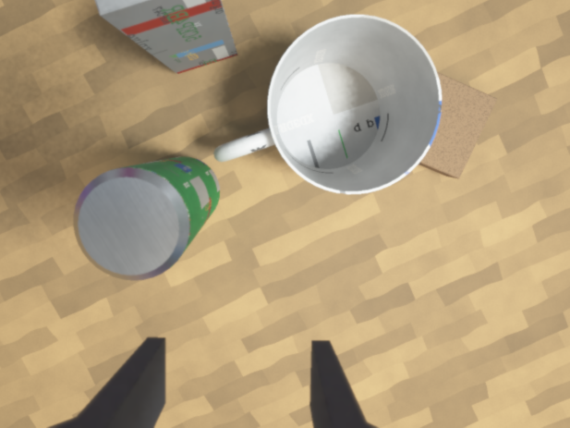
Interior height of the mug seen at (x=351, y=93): 9.0 cm
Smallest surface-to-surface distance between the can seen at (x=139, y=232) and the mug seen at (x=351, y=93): 1.4 cm
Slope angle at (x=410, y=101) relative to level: 87°
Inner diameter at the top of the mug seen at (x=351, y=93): 8.9 cm
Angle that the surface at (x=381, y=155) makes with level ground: 85°
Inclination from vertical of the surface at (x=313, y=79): 90°
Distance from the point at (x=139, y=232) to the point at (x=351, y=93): 19.1 cm
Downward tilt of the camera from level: 79°
